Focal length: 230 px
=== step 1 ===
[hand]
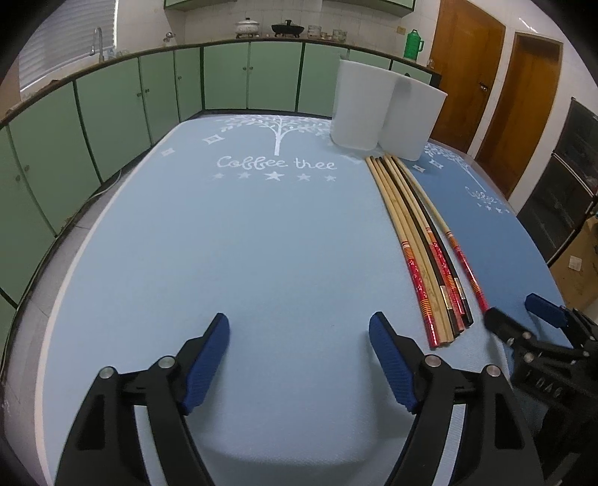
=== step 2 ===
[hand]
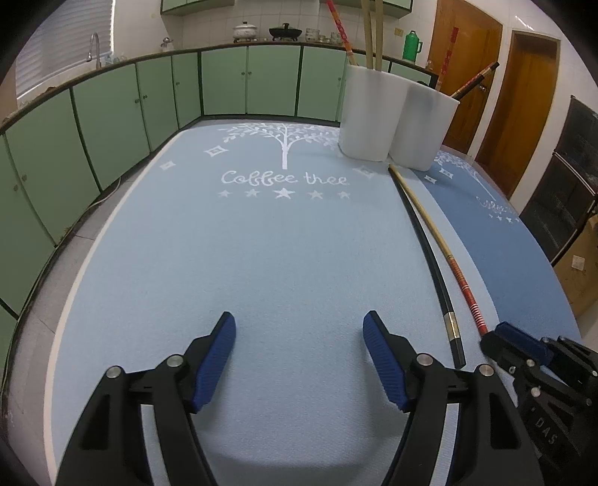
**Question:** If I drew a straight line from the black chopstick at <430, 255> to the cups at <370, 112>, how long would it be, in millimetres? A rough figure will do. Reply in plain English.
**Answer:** Straight line: 177 millimeters.

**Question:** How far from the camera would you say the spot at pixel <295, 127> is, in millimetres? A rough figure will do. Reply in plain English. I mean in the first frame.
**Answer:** 312 millimeters, roughly.

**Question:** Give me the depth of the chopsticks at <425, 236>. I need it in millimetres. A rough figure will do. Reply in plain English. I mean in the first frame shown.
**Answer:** It's about 181 millimeters away.

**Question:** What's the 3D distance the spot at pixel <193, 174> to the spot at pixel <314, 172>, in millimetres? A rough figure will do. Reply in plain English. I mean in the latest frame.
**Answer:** Best guess: 133 millimeters.

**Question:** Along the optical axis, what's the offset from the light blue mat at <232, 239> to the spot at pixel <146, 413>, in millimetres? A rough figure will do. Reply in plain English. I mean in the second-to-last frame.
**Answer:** I'd say -82 millimeters.

